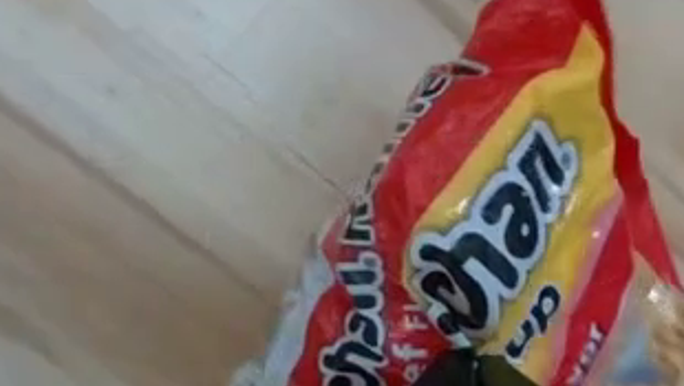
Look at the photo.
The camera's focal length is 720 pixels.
So how far away from us is the spot at (682,316) in this picture?
5.4 in

does the spot at (570,98) sit further than 10 in away from the lens
No

What's the depth of the spot at (429,188) in this frame?
4.3 in

Distance of the spot at (321,199) from the lens?
6.9 in

Is the spot at (424,164) nearer to the camera than the spot at (43,378), or the other way round?
The spot at (424,164)

Does the spot at (526,226) fall at a range of less than 3 in from the camera?
No

